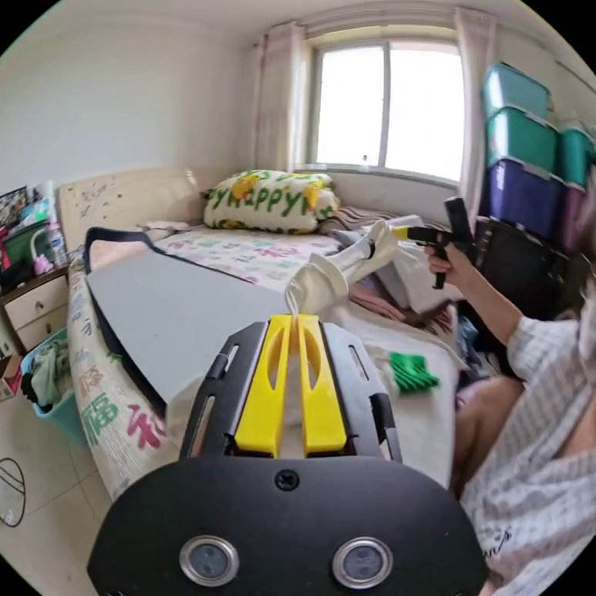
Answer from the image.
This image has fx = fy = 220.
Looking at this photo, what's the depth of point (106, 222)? approx. 1394 mm
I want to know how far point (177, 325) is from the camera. approx. 523 mm
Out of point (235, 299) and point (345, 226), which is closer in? point (235, 299)
